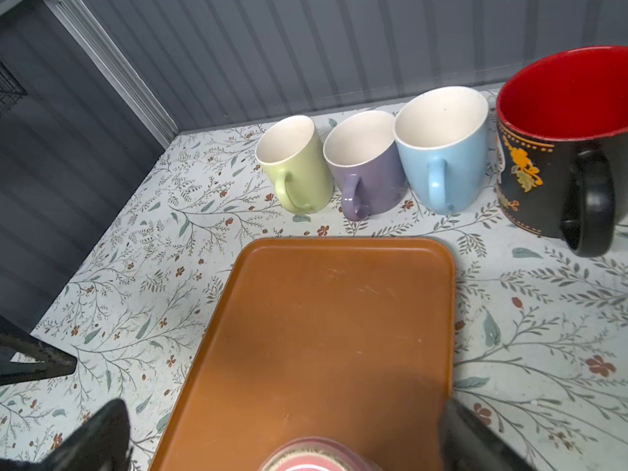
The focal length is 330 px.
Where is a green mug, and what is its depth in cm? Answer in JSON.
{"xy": [286, 162], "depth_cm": 38.3}
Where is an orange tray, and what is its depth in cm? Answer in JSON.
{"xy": [325, 355], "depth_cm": 33.2}
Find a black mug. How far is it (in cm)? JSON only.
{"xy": [582, 108], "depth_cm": 29.5}
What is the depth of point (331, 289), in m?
0.374
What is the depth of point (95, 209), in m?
0.763
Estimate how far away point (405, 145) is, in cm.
31.0
